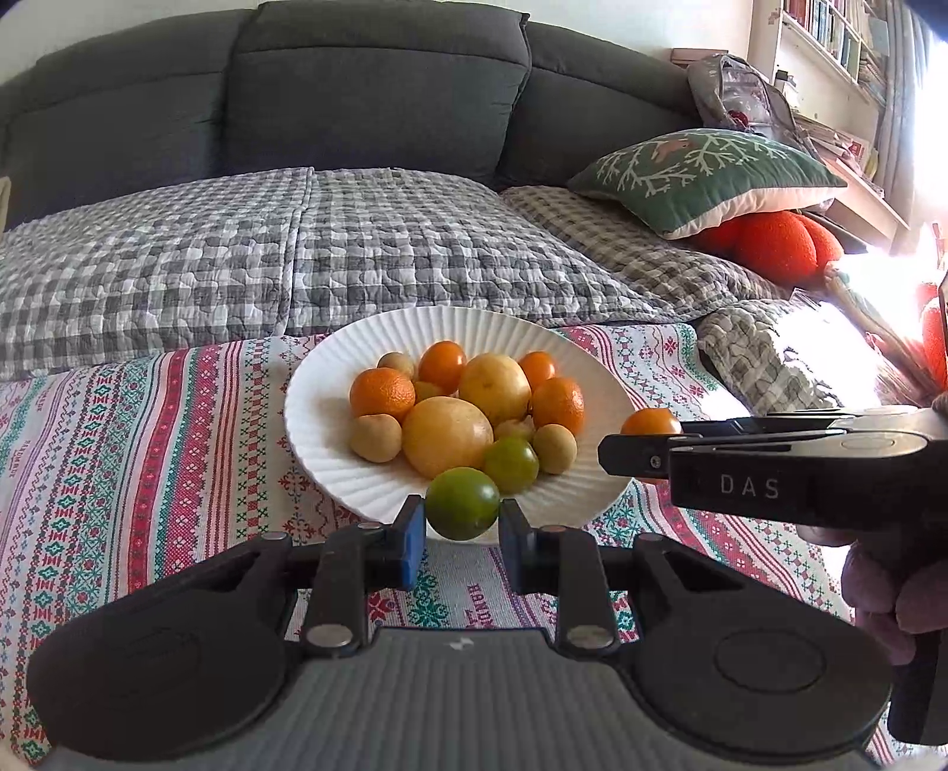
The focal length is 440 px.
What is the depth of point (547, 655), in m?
0.056
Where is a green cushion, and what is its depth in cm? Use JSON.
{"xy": [692, 180], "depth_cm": 46.7}
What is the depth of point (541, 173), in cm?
79.3
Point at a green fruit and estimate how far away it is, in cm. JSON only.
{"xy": [462, 499], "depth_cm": 14.6}
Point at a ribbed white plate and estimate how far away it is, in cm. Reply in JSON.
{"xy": [317, 413], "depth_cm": 24.1}
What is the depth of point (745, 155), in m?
0.446
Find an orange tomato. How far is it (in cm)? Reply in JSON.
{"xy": [442, 362], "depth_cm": 28.3}
